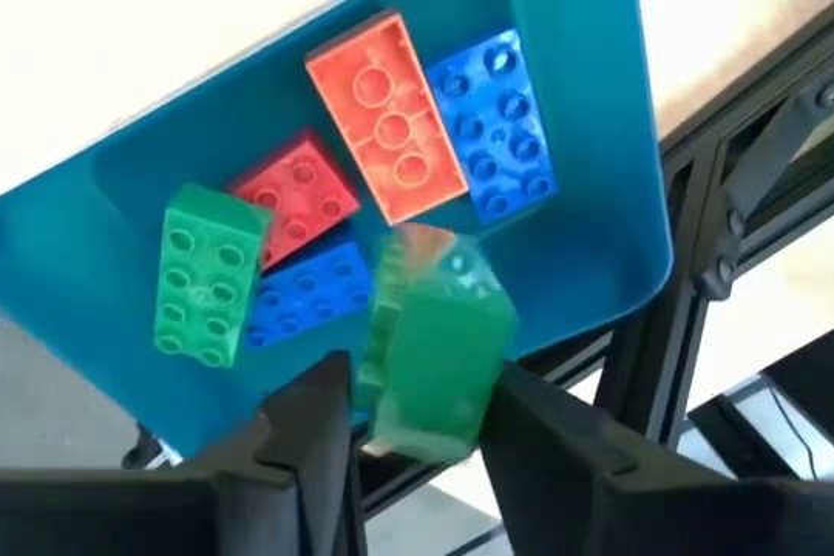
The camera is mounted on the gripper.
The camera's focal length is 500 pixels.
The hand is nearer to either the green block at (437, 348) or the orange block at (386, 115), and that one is the green block.
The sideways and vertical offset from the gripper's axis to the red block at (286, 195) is 40 millimetres to the left and 22 millimetres up.
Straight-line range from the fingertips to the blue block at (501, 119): 99 millimetres.
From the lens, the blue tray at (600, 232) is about 179 millimetres away.
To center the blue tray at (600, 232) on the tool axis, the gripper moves 72 millimetres to the right and 9 millimetres up.
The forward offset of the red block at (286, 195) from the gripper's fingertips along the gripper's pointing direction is 81 millimetres.
